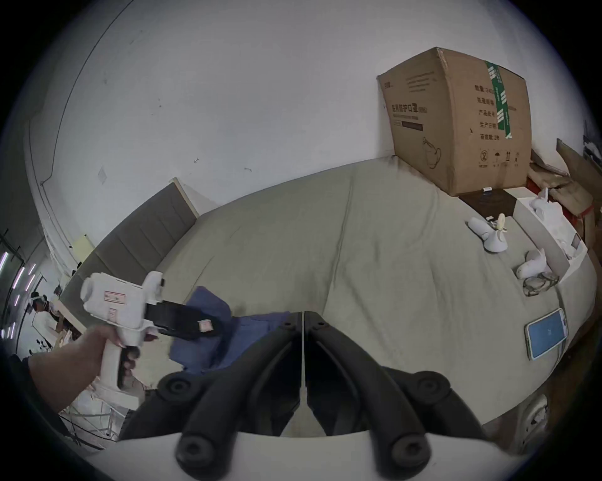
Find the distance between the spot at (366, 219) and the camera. about 510 millimeters
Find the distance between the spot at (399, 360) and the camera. about 209 millimeters
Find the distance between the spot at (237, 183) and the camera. about 1143 millimeters
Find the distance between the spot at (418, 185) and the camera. about 562 millimeters
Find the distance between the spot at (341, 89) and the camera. about 731 millimeters
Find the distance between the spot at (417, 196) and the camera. about 511 millimeters
